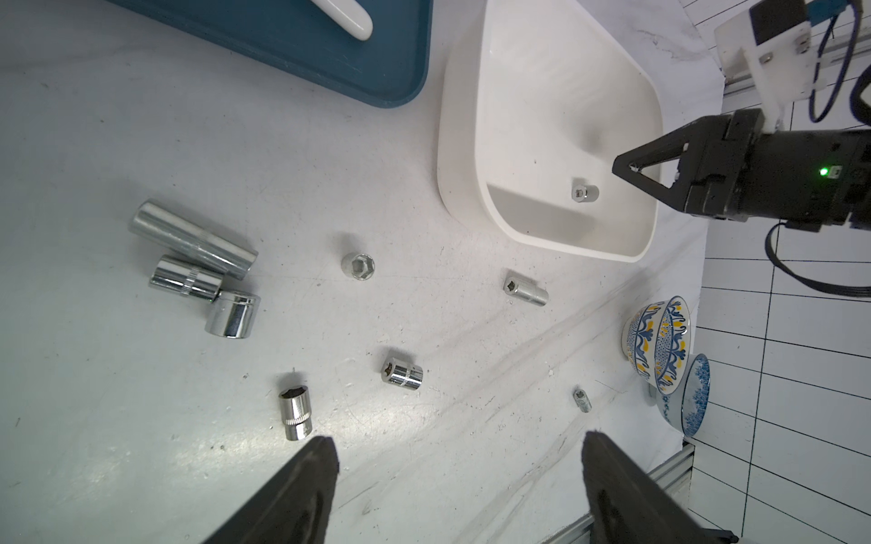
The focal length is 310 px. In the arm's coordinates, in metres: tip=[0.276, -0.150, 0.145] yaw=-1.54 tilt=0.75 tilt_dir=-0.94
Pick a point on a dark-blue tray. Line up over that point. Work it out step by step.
Dark-blue tray: pixel (282, 32)
Spot straight below the gripper: (324, 343)
Error right in the image ~ -0.020 m
Error up in the image ~ 0.168 m
Image right, in the arm's axes = (cos(yaw), sin(yaw)) = (cos(-1.54), sin(-1.54)) = (0.031, -1.000)
Image up, in the arm's axes = (-sin(yaw), cos(yaw)) = (1.000, 0.031)
Move = error right * image right + error up * image up = -0.020 * (0.031, -1.000) + 0.168 * (1.000, 0.031) = (0.167, 0.025) m
Target = tip + move = (0.276, -0.150) + (0.167, 0.025) = (0.443, -0.125) m
Distance to move = sqrt(0.167**2 + 0.025**2) = 0.169 m
Lined up to begin with (within 0.02 m)? 0.169 >= 0.02, so no
